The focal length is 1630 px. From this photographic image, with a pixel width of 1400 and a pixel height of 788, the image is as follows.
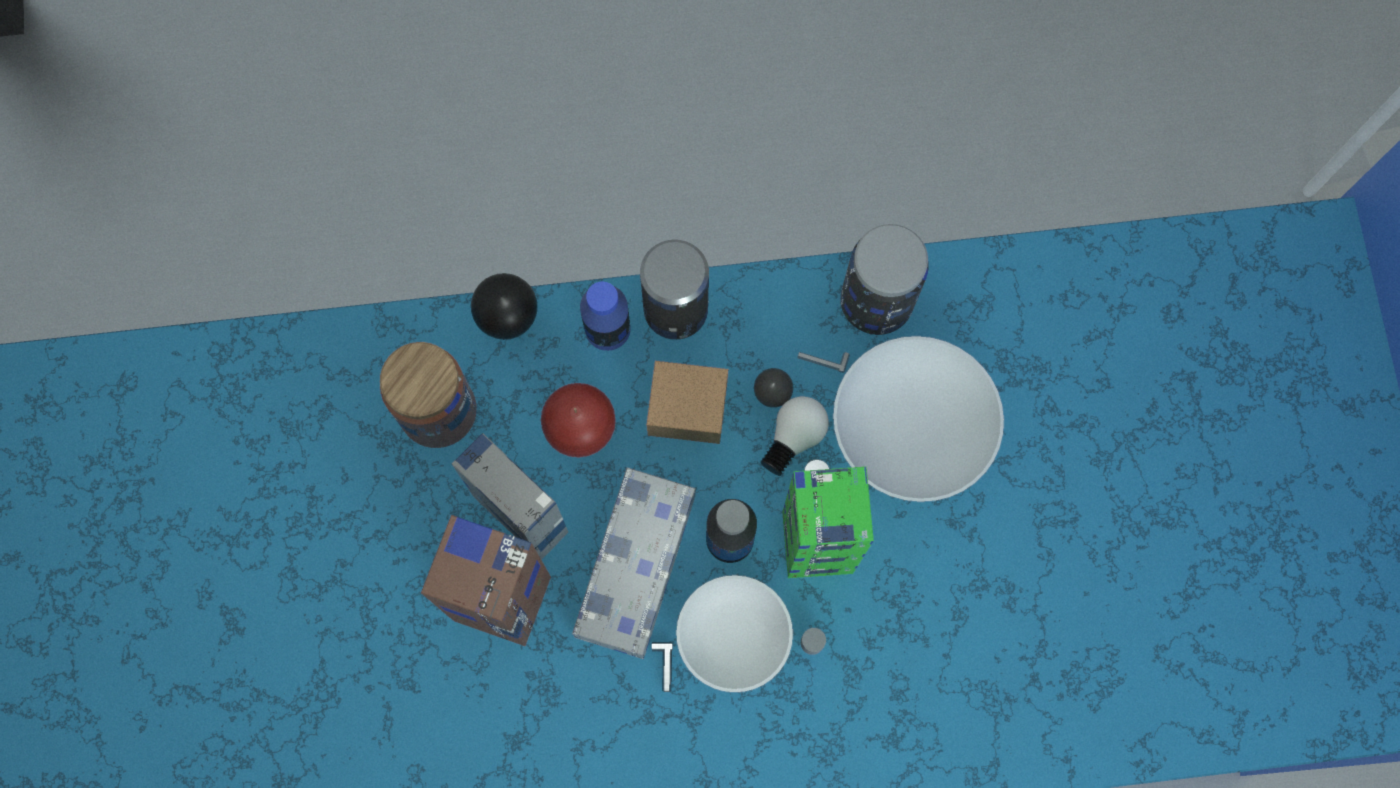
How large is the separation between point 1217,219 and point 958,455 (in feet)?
1.245

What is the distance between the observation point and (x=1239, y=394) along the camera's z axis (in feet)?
5.396

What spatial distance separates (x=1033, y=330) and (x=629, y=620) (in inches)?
20.00

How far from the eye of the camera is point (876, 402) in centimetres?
163.6

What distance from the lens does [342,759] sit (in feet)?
5.083

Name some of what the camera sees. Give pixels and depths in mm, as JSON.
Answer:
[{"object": "bottle", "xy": [605, 316], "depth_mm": 1571}, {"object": "bowl", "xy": [919, 418], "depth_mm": 1633}]

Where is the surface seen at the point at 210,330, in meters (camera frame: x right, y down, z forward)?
(-0.499, -0.065, 1.659)

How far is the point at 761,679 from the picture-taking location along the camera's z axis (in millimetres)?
1547

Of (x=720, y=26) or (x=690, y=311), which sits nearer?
(x=690, y=311)

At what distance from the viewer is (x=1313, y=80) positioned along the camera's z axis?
2.521m

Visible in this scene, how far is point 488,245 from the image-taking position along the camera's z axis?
2.447m

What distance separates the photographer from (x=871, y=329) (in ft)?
5.376

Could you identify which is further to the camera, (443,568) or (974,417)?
(974,417)

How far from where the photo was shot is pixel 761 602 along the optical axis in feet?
5.176

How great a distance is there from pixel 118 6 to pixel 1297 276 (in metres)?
1.823

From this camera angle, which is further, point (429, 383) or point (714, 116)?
point (714, 116)

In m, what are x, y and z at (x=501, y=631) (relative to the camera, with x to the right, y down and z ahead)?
(-0.183, 0.219, 1.496)

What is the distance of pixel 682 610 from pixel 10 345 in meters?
0.737
